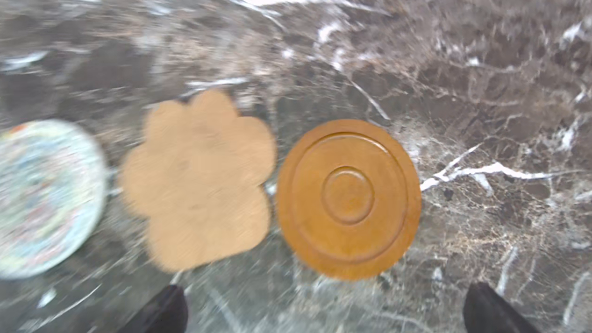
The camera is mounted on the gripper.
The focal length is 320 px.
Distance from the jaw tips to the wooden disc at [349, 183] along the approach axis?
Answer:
Estimated 13.2 centimetres.
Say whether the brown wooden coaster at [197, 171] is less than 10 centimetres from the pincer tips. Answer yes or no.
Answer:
no
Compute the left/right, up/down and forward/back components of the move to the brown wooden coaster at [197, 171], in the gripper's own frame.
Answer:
The gripper should go 9.3 centimetres left, 5.2 centimetres down and 13.7 centimetres forward.
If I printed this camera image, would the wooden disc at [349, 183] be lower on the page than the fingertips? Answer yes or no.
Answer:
No.
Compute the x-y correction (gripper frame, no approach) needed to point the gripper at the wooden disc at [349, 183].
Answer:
In the gripper frame, pointing the fingers straight at the wooden disc at [349, 183] calls for a shift of 2.2 centimetres right and 5.9 centimetres down.
